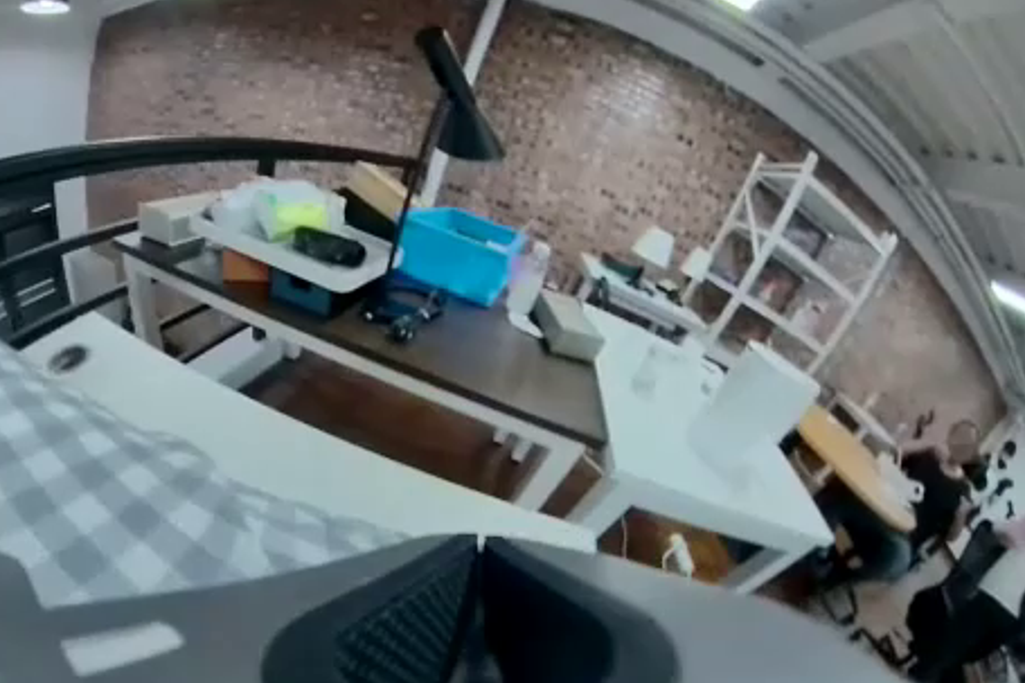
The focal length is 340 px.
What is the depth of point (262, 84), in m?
2.197
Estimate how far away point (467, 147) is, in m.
0.549
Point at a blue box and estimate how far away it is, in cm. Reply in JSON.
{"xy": [458, 253], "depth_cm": 79.7}
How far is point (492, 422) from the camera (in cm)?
59.1
